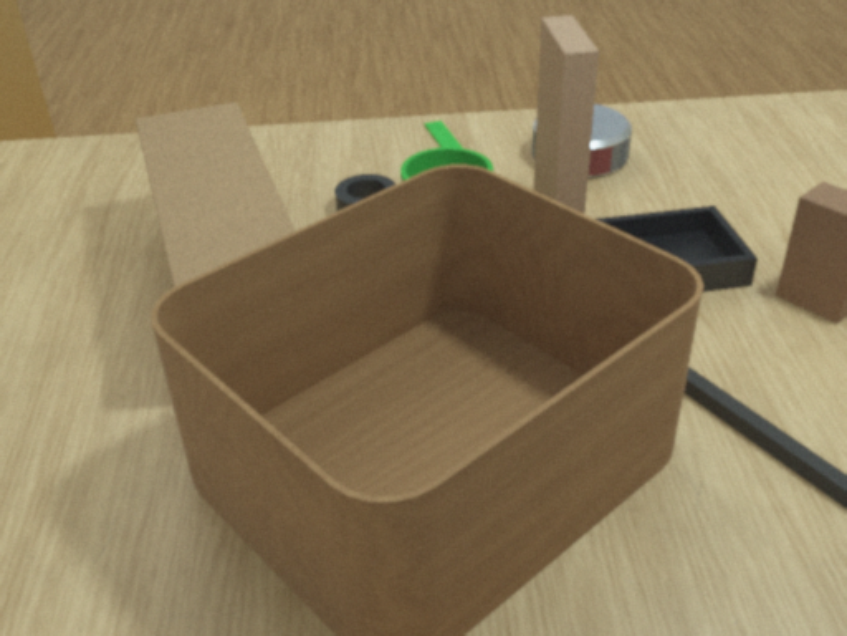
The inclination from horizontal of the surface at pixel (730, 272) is 90°.
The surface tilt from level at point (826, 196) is 1°.
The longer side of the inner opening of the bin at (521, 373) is 22.6cm.
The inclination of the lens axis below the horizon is 37°.
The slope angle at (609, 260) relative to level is 90°.
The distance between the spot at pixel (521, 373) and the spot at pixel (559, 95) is 20.1cm.
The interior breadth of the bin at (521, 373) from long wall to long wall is 19.1cm.
